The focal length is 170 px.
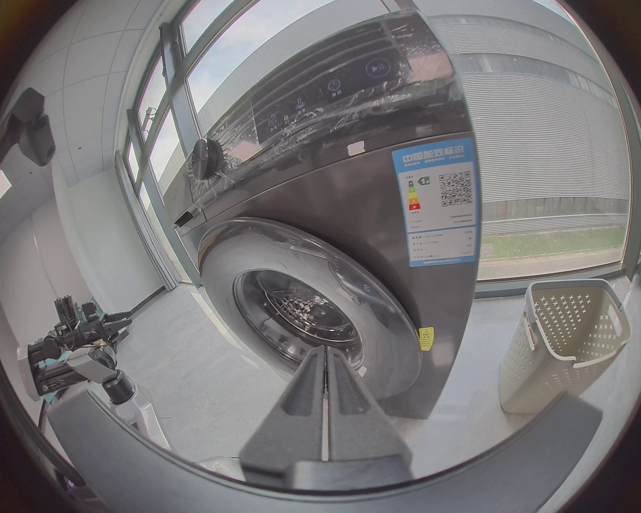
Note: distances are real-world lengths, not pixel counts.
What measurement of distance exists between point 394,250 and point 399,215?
1.42 inches

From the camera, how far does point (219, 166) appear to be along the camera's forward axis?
0.630ft

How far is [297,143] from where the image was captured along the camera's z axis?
14.1 cm

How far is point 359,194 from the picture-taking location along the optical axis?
14.9 centimetres

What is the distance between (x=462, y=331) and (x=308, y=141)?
0.274 metres

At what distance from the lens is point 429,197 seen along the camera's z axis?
4.91 inches

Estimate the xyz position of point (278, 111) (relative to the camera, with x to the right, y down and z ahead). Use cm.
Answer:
(-4.0, -13.6, 13.3)

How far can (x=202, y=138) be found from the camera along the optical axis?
0.178 meters

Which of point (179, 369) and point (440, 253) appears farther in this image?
point (179, 369)

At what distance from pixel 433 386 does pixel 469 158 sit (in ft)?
1.227

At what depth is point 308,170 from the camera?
155 millimetres

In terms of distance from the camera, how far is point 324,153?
0.460ft

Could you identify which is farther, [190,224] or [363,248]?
[190,224]

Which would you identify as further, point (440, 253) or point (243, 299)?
point (243, 299)

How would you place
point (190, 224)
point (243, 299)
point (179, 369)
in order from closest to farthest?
point (190, 224) → point (243, 299) → point (179, 369)

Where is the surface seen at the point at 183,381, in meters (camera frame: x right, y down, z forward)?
(-0.854, 0.784, 0.747)

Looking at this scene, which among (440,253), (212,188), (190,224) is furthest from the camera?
(190,224)

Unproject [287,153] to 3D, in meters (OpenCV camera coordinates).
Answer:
(-0.032, -0.098, 0.151)

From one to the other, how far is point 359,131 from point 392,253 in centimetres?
11.5

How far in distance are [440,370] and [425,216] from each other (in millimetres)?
261

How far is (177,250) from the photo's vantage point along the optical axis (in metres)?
1.932

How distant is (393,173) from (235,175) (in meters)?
0.176

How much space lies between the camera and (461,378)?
423mm
